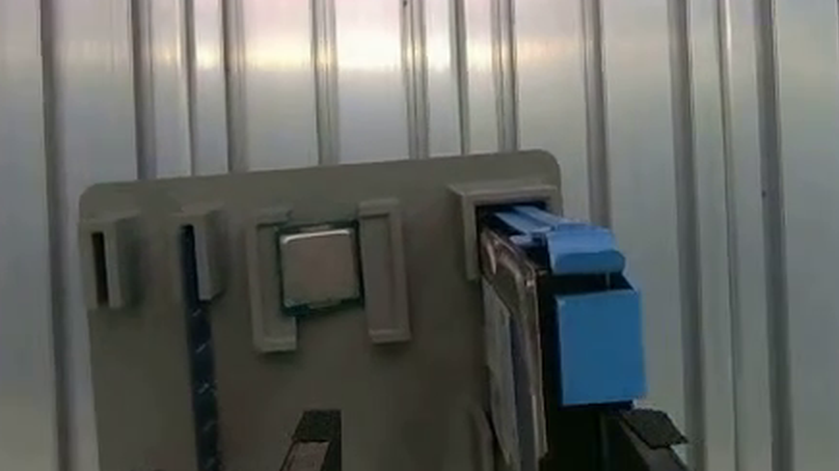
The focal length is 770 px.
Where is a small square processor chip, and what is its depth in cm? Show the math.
Location: (319, 265)
Opposite edges: (316, 229), (322, 307)
Apparent size = √((322 - 316)² + (307 - 229)²) = 78 px
Physical size ≈ 3.3 cm
Distance from the camera = focal length × physical size / apparent size = 770 × 3.3 / 78 = 32.6 cm
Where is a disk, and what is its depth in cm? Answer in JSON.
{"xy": [515, 327], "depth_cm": 21.2}
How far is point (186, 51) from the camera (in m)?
0.340
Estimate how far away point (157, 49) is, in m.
0.338
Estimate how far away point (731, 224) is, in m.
0.349
